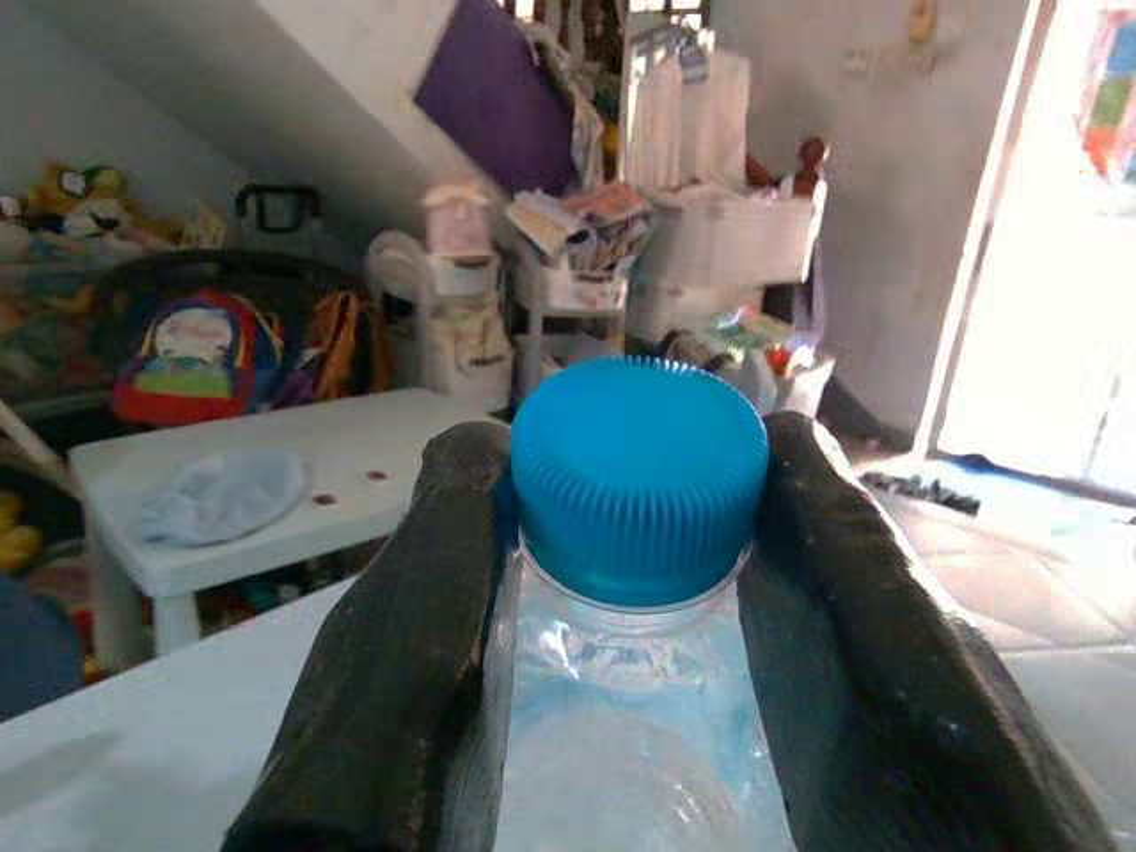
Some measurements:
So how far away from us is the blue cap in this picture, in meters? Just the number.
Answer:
0.079
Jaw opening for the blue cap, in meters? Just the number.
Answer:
0.027
